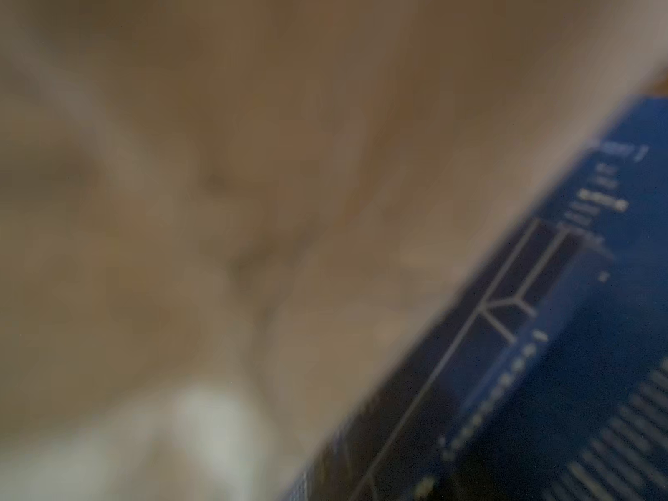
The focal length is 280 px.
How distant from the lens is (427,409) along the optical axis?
0.087m

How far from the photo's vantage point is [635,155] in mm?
71

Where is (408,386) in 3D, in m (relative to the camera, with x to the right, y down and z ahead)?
(0.025, 0.042, 0.094)

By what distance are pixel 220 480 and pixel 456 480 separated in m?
0.105

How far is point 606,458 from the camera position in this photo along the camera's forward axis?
0.212 ft

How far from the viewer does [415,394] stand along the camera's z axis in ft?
0.300

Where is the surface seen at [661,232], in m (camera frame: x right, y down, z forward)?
(0.079, -0.004, 0.065)

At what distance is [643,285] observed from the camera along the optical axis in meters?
0.066

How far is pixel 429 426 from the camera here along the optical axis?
83mm

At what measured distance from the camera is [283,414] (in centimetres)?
11.0

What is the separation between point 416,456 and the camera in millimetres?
77
